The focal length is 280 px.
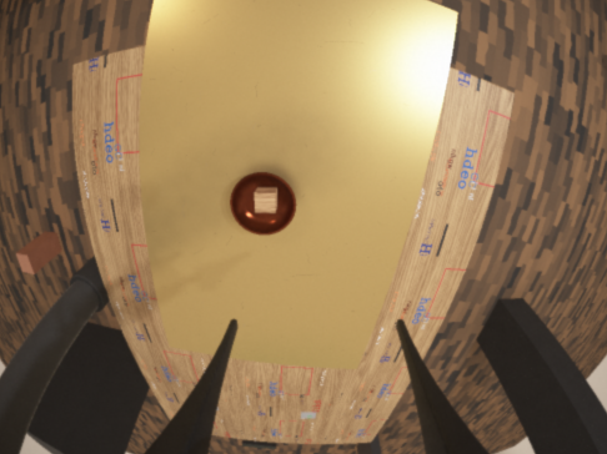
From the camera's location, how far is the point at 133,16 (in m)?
0.768

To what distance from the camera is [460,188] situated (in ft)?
1.133

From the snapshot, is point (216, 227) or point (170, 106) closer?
point (170, 106)

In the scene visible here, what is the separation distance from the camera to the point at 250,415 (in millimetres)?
591

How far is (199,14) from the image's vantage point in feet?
0.839

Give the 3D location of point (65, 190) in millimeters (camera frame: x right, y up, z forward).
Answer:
(-1242, 223, 1070)

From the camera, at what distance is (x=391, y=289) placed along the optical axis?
416mm

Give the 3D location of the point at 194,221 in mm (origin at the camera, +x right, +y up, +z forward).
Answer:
(-153, 10, 369)

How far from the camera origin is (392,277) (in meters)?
0.405

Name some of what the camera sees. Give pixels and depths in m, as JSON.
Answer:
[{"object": "bowl", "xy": [246, 203], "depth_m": 0.354}]

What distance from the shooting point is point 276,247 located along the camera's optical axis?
0.385m

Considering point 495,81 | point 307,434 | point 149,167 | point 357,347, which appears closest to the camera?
point 149,167

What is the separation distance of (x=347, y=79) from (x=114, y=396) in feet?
6.463

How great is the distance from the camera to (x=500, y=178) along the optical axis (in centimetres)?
103.9

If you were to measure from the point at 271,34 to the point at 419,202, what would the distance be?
288 mm

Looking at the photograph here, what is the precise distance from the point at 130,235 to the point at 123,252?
0.042 metres

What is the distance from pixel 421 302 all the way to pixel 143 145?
493 mm

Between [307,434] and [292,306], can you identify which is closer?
[292,306]
